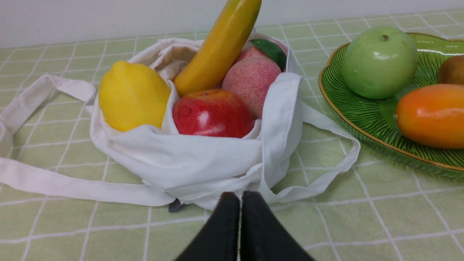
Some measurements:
<question>Is the banana nearer to the camera than the white cloth bag, or the other way round?</question>
<answer>white cloth bag</answer>
<question>Tell me the width of the red apple near (212,114) in the real world. (in cm) A rough figure will do. Leave out the unit.</question>
<answer>7</answer>
<question>Need to know the nearer one: the green apple near (379,61) or the orange mango.</question>
<answer>orange mango</answer>
